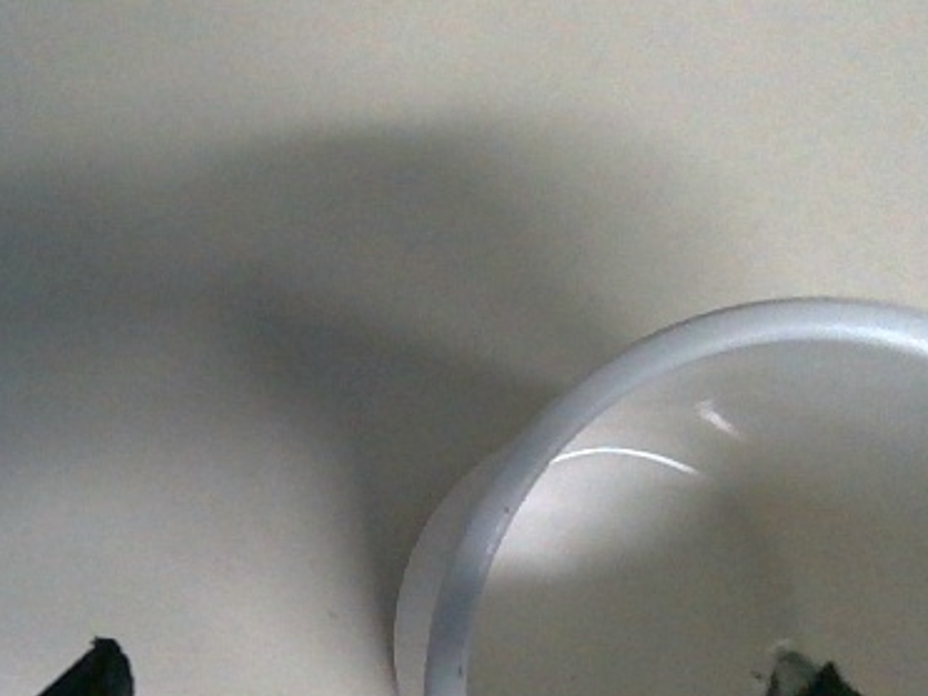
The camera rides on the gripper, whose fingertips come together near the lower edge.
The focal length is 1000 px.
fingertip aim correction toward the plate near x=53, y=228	Left by 7 cm, up by 1 cm.
